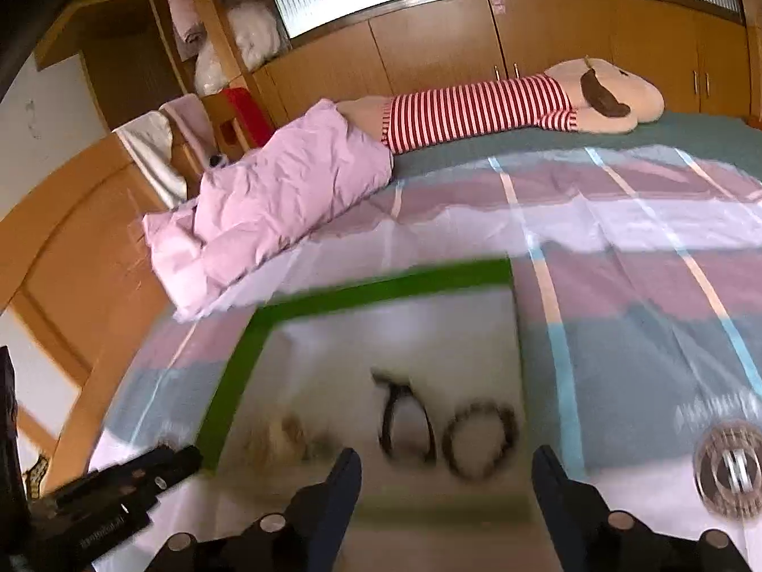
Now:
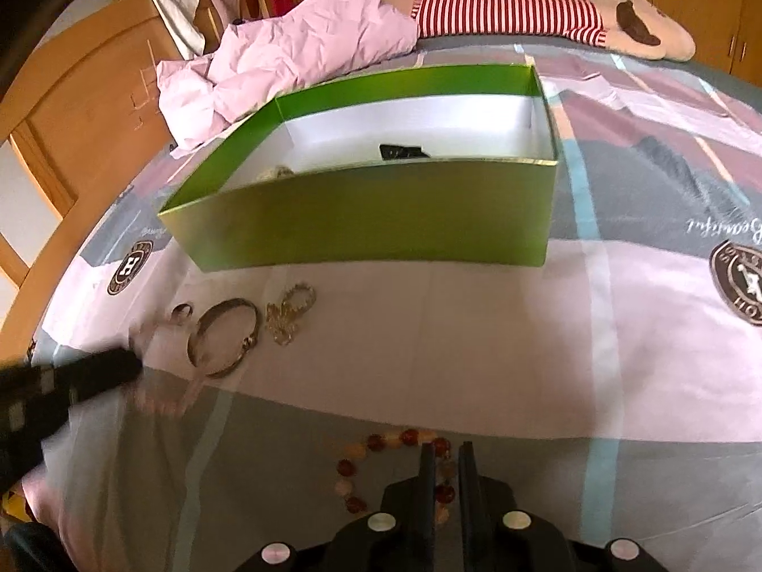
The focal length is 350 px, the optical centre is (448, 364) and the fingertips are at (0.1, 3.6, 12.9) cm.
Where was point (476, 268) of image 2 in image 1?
[474, 532]
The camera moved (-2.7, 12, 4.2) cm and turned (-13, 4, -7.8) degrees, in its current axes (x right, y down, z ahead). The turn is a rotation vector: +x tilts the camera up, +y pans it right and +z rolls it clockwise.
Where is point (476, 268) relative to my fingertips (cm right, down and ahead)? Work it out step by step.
Match in image 1: (474, 532)
Lens distortion: too large to triangulate
Depth ≈ 20.2 cm
Right of the camera ≈ 1.7 cm
Down from the camera ≈ -5.7 cm
Offset = (right, down, depth) - fingertips = (1.7, -5.7, 20.2) - (0.1, 3.6, 12.9) = (1.6, -9.3, 7.3) cm
Would closing now pinch that exact spot? no
